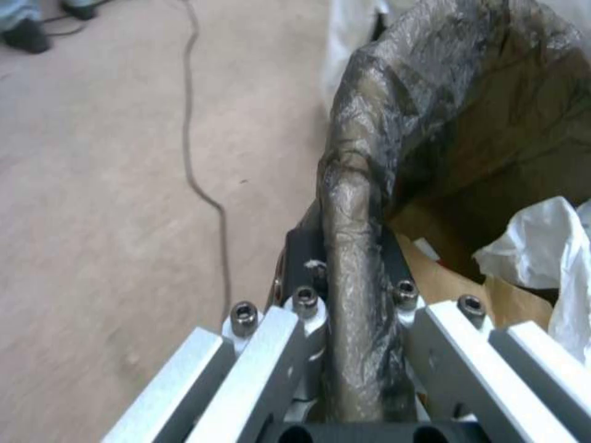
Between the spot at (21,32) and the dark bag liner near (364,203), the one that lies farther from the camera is the spot at (21,32).
